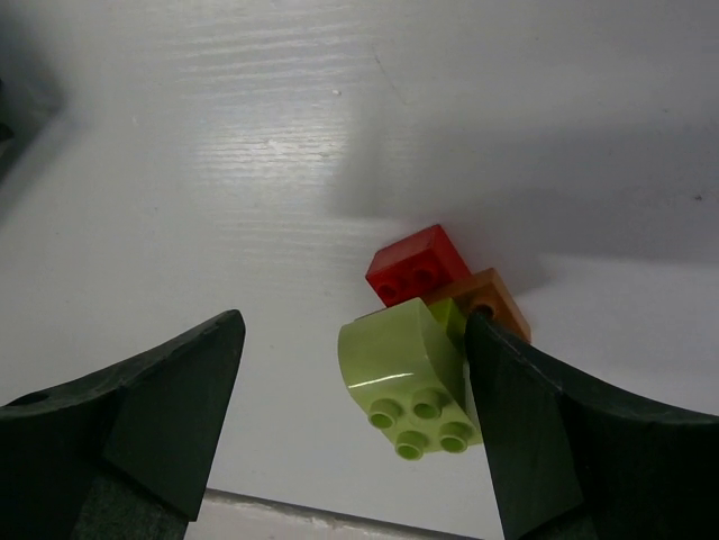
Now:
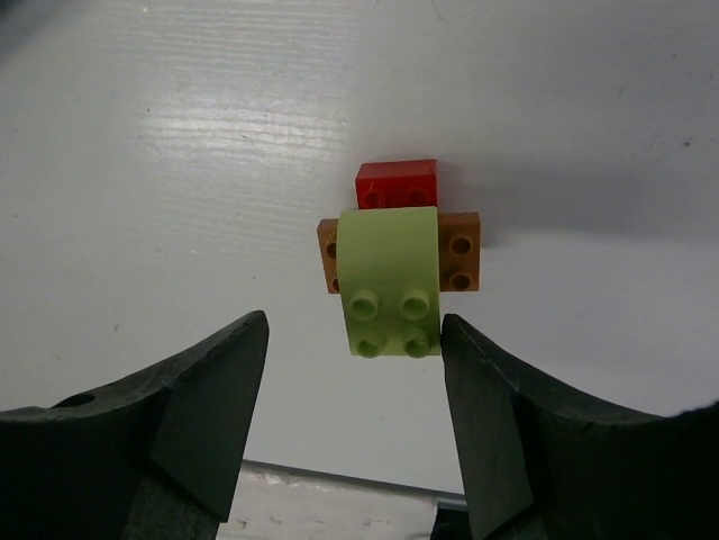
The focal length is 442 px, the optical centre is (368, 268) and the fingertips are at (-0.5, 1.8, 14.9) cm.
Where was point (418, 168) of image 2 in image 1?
[419, 242]
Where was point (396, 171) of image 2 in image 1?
[400, 253]
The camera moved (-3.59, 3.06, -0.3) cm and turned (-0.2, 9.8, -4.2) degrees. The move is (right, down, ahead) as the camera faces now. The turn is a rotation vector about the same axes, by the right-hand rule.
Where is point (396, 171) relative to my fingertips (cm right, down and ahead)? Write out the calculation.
In image 1: (400, 253)
Lens distortion: small
Without the rotation = (400, 253) rotated by (0.2, -9.8, 4.2) degrees = (325, 251)
Disparity in y = 251 − 171 = 80 px
Pixels from centre = 251 − 268 = -17 px
Depth = (focal length × move down − pixels from centre × move ahead) ÷ disparity = (442 × 3.06 − (-17) × (-0.3)) ÷ 80 = (1352.52 − 5.1) ÷ 80 = 1347.42 ÷ 80 = 16.8 cm
Right of the camera = (x − centre x) × depth ÷ focal length = (396 − 368) × 16.8 ÷ 442 = 1.1 cm
Down from the camera = (y − centre y) × depth ÷ focal length = (171 − 268) × 16.8 ÷ 442 = -3.7 cm
Offset = (right, down, depth) − fingertips = (1.1, -3.7, 16.8) − (-0.5, 1.8, 14.9) = (1.6, -5.5, 1.9) cm
If I closed now, would that point be between the fingertips? no
